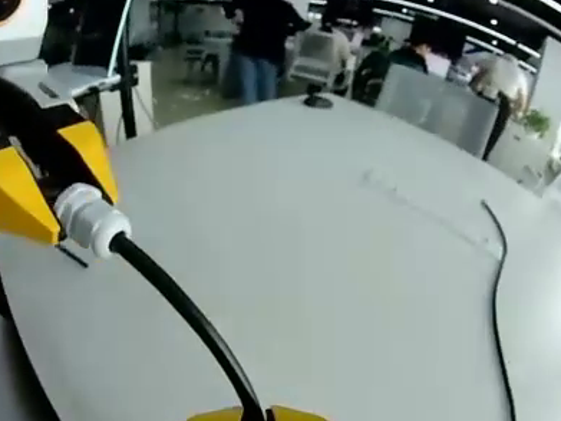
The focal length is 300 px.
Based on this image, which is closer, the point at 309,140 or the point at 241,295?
the point at 241,295

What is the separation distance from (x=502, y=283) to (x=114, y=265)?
1.829 feet

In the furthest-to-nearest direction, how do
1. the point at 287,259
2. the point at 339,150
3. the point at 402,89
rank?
the point at 402,89, the point at 339,150, the point at 287,259

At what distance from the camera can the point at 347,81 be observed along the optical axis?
310.5cm

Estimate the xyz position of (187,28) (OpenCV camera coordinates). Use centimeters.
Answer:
(-143.2, -315.6, 430.7)

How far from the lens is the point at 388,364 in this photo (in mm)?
256

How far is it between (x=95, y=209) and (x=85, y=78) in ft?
2.12

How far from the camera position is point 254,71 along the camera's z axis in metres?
2.76

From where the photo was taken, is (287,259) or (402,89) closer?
(287,259)

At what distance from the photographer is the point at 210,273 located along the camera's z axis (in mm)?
324

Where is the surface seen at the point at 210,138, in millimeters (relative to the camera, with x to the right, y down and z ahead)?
(-148, -159, 639)

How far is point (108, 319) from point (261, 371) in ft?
0.53

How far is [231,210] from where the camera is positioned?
16.80 inches

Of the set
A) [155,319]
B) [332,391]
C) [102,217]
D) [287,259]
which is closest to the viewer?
[102,217]

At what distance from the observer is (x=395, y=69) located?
3.446 feet

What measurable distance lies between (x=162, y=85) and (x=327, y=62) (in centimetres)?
249.4

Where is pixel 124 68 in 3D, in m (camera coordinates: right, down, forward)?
(-0.360, -0.363, 0.612)

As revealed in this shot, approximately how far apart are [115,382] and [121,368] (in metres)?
0.01

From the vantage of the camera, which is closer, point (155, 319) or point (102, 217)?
point (102, 217)

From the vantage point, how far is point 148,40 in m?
4.21

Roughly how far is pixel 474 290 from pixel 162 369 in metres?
0.41

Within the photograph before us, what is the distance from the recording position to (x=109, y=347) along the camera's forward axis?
0.748ft

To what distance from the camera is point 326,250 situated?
1.253 feet
